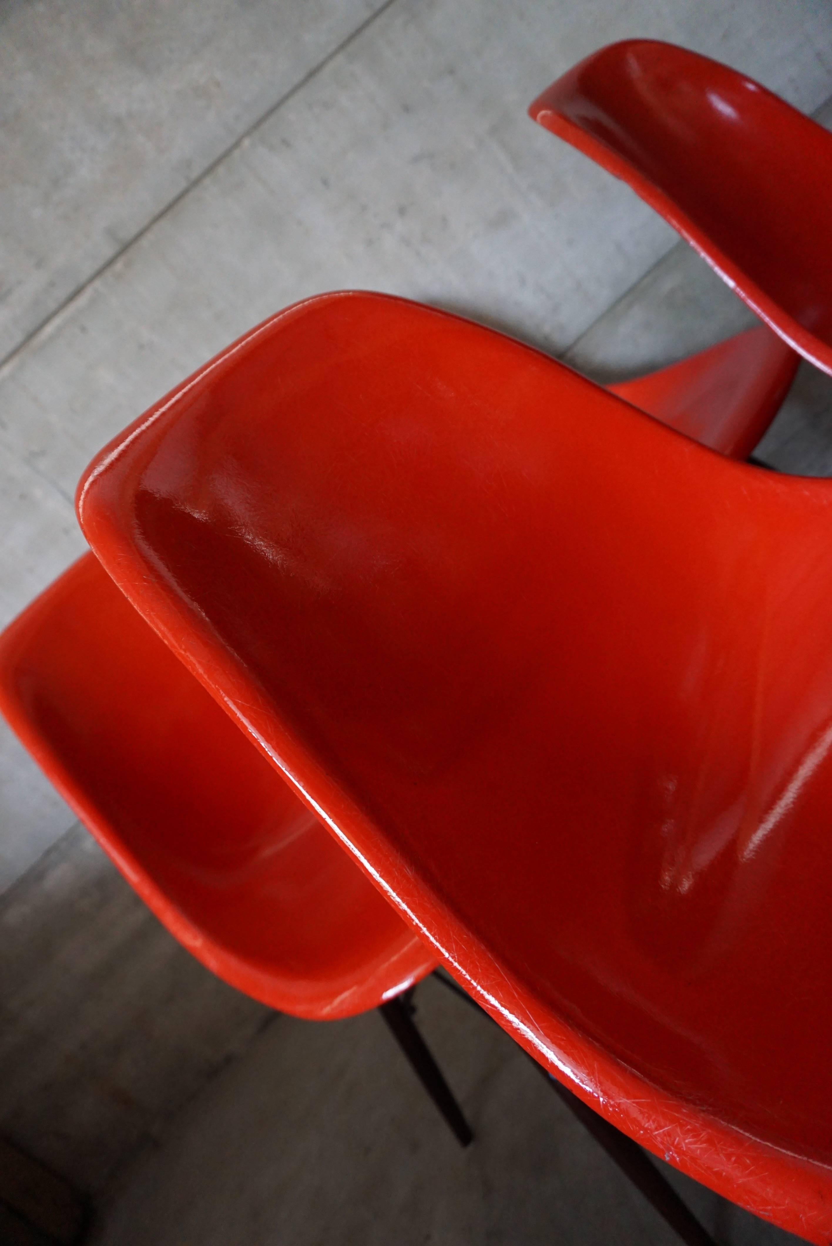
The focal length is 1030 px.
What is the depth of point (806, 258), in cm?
139.6
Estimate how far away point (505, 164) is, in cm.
175.6
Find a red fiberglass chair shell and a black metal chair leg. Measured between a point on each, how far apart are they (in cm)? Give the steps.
Red fiberglass chair shell: pixel (719, 390), depth ≈ 150.9 cm
Black metal chair leg: pixel (424, 1063), depth ≈ 155.1 cm
Difference across the image ≈ 109.6 cm
Depth difference = 155.1 − 150.9 = 4.2 cm
Total distance = √(difference across the image² + depth difference²) = √(109.6² + 4.2²) = 109.7 cm
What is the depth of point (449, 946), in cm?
73.9
